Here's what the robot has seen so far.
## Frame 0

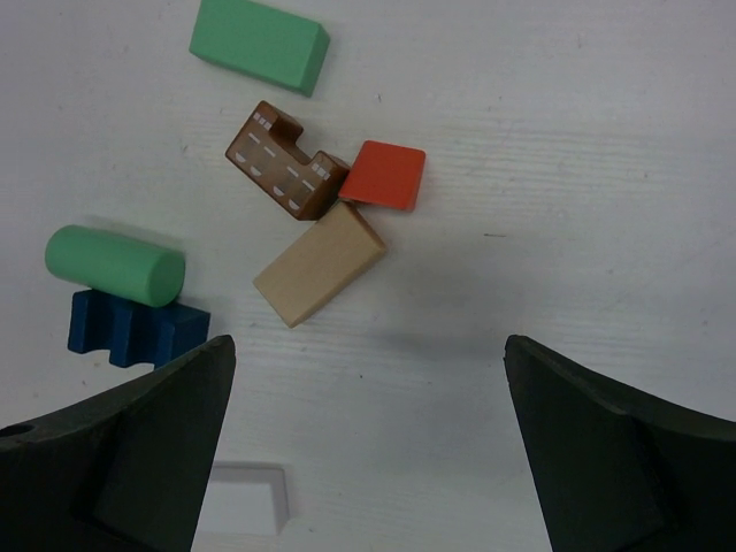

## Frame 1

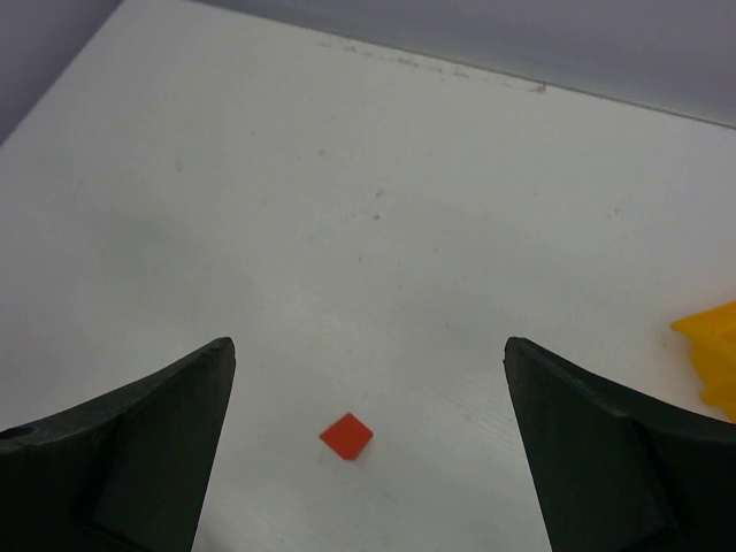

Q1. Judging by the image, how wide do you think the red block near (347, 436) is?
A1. 3.4 cm

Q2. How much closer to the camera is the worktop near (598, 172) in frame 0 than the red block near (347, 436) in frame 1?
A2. 18.7 cm

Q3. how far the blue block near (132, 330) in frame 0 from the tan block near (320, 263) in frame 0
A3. 9.5 cm

